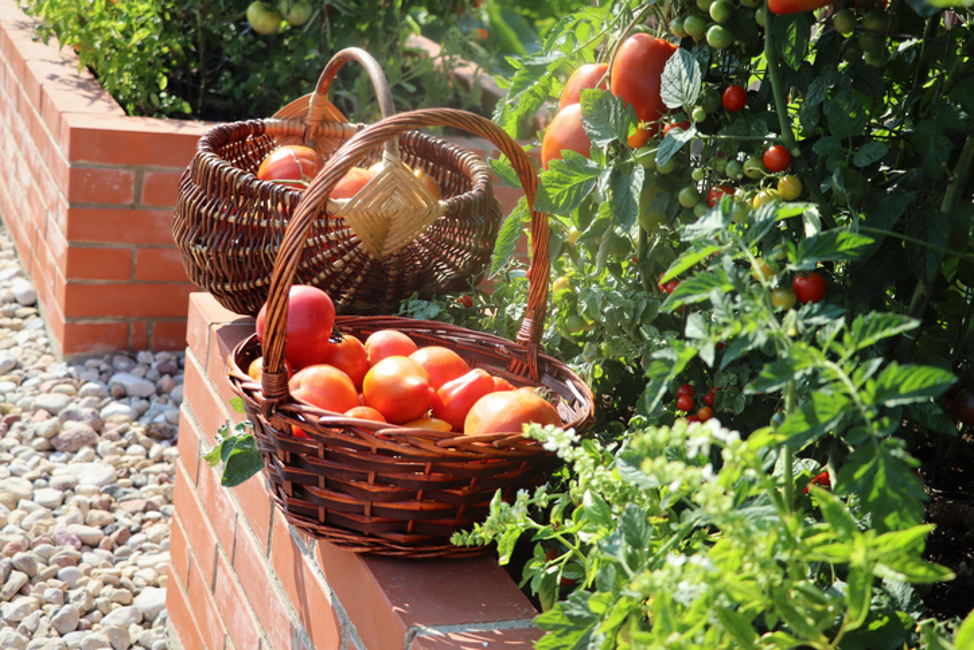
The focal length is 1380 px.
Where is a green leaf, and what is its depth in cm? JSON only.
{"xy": [884, 485], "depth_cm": 96.1}
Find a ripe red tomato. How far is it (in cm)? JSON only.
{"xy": [642, 77], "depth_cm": 137.1}
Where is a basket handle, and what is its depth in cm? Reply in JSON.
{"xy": [320, 197], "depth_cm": 130.6}
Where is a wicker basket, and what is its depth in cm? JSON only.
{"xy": [385, 456], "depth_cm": 126.9}
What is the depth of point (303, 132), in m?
1.974
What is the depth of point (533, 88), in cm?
158.1
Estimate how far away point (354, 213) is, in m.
1.597
